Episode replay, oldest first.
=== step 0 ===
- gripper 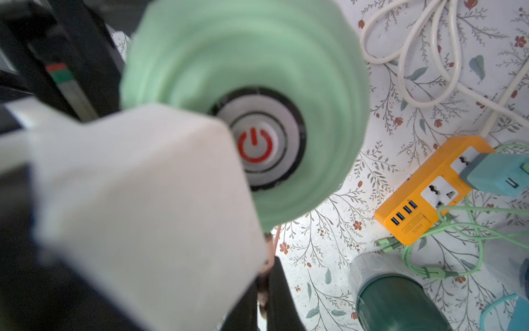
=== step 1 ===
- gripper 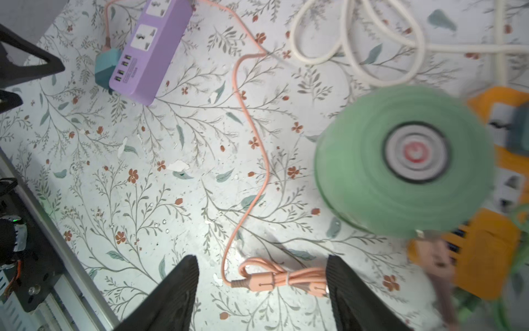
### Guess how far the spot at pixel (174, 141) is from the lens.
Approx. 10.0 inches

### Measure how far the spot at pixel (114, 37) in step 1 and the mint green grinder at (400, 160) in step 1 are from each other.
Approx. 17.2 inches

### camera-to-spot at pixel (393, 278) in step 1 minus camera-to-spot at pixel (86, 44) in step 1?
Approx. -5.9 inches

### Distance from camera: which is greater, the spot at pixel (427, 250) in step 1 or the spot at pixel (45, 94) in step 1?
The spot at pixel (45, 94) in step 1

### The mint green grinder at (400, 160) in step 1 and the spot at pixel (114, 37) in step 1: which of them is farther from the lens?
The spot at pixel (114, 37) in step 1

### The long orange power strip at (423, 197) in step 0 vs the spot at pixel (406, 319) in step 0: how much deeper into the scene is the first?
Approx. 2.1 inches

